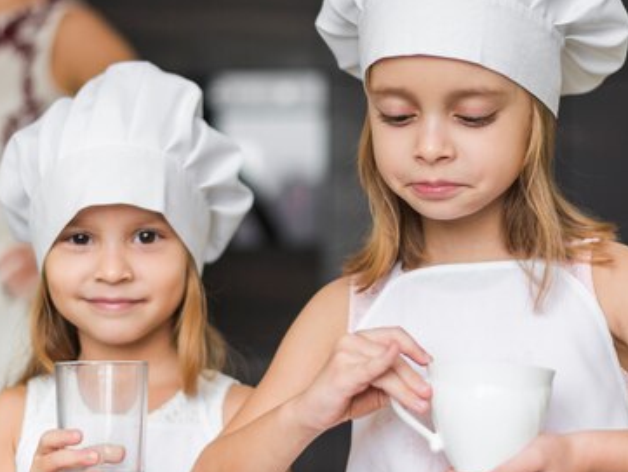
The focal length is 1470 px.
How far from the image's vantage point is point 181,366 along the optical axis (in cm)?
158

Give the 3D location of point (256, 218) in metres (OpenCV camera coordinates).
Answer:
(-0.17, -0.05, 4.23)

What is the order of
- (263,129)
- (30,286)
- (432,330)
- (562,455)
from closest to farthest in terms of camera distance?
(562,455)
(432,330)
(30,286)
(263,129)

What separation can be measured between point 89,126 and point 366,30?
357 mm

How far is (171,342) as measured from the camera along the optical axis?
1.62 metres

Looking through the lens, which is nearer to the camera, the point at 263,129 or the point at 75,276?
the point at 75,276

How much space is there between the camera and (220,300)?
418 centimetres

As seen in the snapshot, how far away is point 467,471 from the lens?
1.14 metres

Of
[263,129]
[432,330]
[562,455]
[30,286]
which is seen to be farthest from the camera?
[263,129]

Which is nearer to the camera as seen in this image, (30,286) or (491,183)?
(491,183)

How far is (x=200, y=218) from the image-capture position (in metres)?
1.59

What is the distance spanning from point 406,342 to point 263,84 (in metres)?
3.06

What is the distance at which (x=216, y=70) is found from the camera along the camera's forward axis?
4250 mm

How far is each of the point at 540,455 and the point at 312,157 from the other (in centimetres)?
313

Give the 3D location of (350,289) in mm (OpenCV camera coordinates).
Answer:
(36, 53, 1433)

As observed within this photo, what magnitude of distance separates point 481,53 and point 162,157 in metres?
0.41

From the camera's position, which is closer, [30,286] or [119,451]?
[119,451]

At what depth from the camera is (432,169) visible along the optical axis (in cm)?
126

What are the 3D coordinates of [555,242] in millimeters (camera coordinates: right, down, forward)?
(222, 6, 1352)

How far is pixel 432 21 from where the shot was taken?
1.27 meters

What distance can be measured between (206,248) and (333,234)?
256 cm

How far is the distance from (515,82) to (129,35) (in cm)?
308

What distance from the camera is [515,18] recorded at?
1289mm
